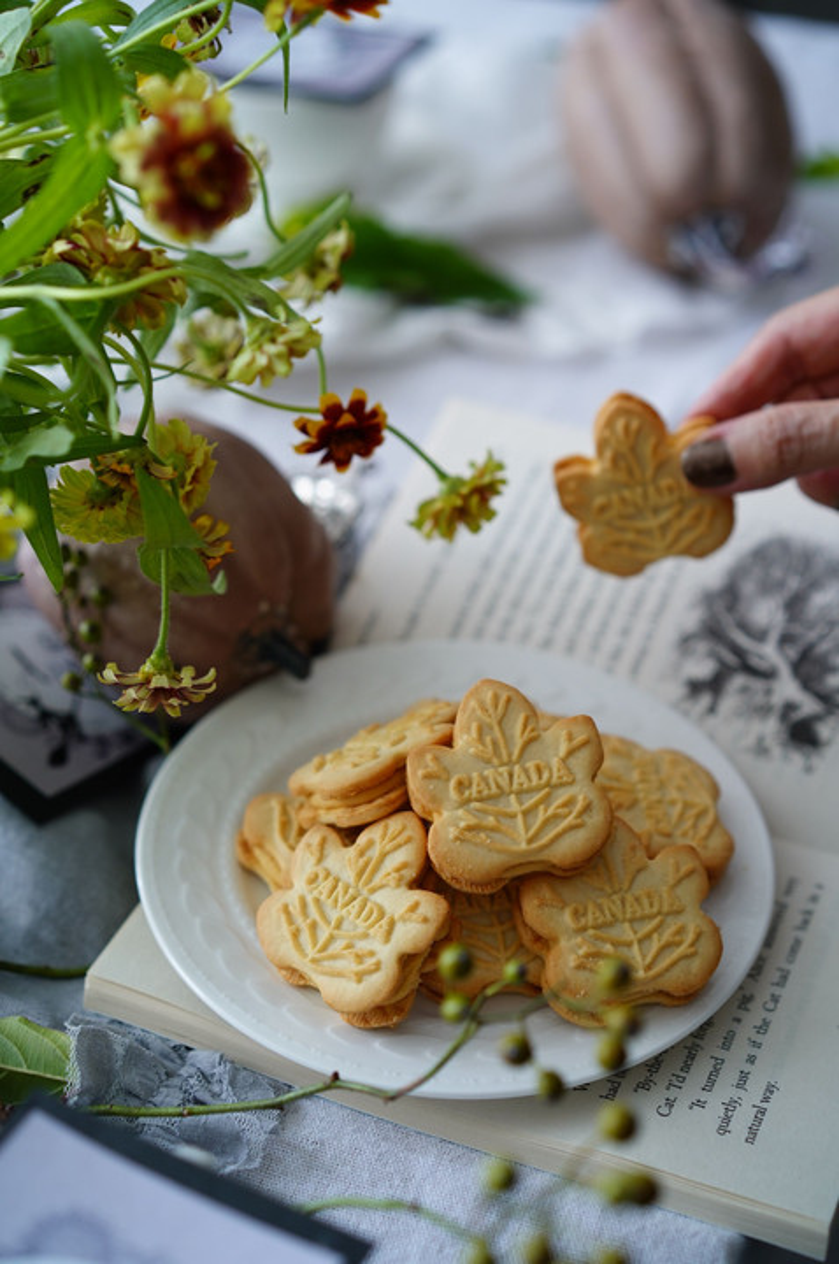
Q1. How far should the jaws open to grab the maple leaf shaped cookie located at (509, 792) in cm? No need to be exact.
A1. 6cm

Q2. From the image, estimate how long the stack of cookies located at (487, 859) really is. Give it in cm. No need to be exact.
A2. 14cm

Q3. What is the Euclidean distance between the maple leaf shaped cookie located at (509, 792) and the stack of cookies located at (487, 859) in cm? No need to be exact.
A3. 2cm

